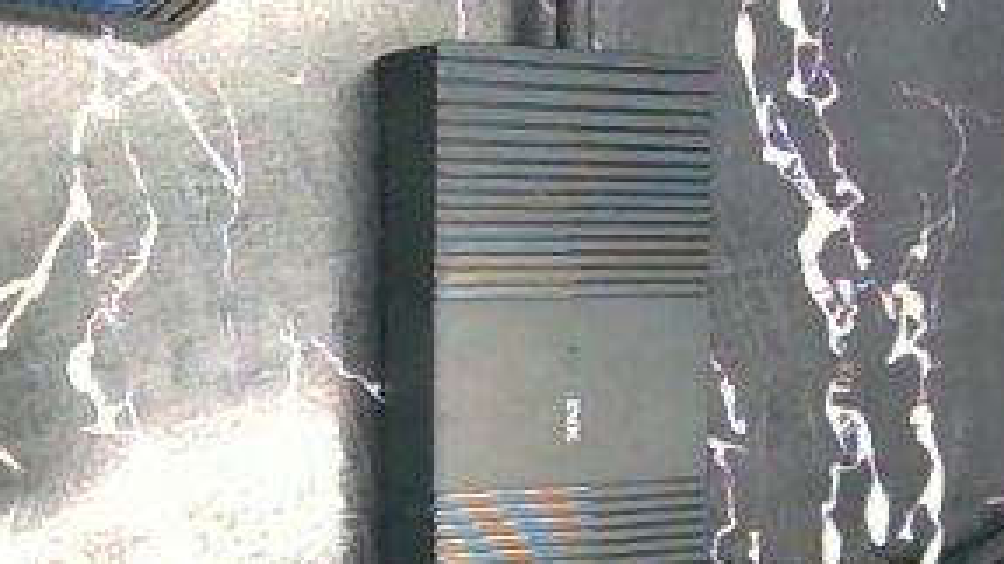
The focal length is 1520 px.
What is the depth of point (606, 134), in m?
0.308
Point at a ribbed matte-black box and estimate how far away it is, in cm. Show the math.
Location: (540, 520)
Edges: (386, 392), (708, 392)
Size in pixels = 708 − 386 = 322 px
Actual size ≈ 6.9 cm
Depth = focal length × actual size ÷ size in pixels = 1520 × 6.9 ÷ 322 = 32.6 cm
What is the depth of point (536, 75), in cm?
30.1
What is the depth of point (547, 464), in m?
0.309
